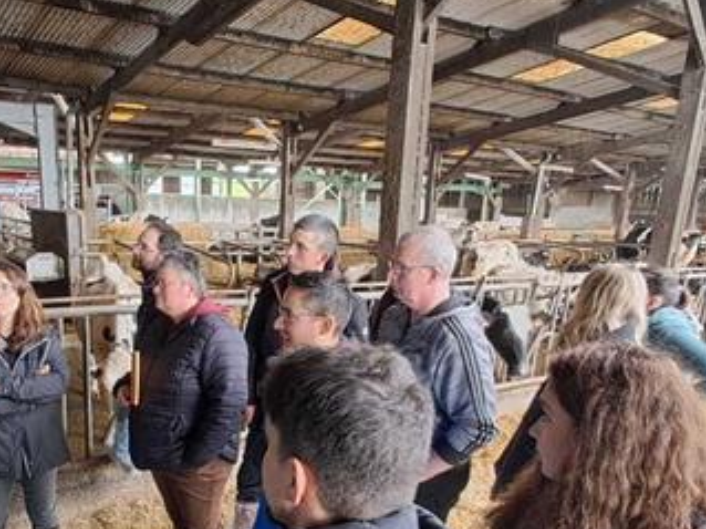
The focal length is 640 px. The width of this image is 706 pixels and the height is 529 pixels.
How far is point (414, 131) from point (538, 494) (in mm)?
4417

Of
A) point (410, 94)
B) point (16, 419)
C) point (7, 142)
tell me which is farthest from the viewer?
point (7, 142)

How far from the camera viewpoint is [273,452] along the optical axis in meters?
0.96

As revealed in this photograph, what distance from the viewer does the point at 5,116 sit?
5.74 metres

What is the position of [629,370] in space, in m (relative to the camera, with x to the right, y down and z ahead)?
(0.47, 0.21, 1.22)

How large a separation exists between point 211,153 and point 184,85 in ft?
40.6

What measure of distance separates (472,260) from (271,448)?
10.8 metres

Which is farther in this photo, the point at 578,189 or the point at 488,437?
the point at 578,189

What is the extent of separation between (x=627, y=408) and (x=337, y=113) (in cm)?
1398

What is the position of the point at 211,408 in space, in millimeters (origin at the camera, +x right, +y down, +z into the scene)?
(-628, 635, 2651)

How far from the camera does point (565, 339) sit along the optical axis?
9.52ft

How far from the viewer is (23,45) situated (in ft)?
30.8

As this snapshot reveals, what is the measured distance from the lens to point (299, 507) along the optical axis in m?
0.89

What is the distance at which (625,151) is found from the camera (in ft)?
75.5

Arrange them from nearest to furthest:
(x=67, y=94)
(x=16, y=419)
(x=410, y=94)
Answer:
(x=16, y=419) → (x=410, y=94) → (x=67, y=94)

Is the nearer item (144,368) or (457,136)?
(144,368)

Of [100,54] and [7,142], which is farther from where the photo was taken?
[7,142]

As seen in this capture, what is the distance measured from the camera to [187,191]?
31.1 m

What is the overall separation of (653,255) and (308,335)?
6.89 m

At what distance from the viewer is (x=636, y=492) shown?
1.14 m

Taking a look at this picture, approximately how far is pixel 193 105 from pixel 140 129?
4.37 m

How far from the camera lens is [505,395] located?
630 cm

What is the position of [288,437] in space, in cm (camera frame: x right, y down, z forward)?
(-10, 26, 92)
